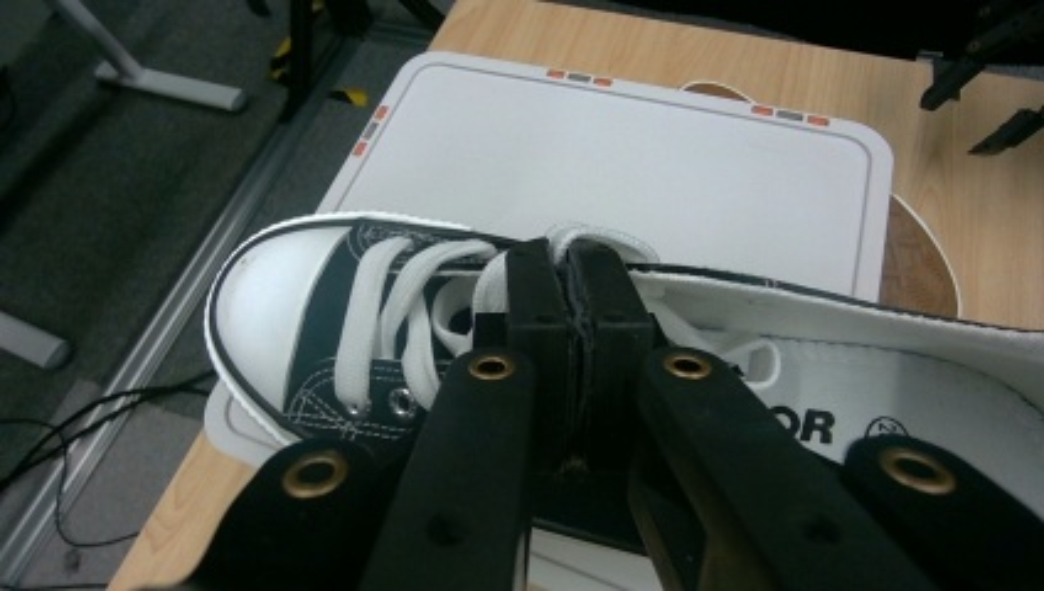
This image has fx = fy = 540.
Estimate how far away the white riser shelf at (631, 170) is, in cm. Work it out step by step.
Actual size ≈ 26.1 cm
Endpoints: (367, 128), (884, 211)
Size in the image = √((884 − 367)² + (211 − 128)²) = 524 px
Distance from the camera = focal length × actual size / size in the image = 540 × 26.1 / 524 = 26.9 cm
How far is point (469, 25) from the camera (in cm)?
57.2
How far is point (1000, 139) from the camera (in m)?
0.374
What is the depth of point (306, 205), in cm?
132.8
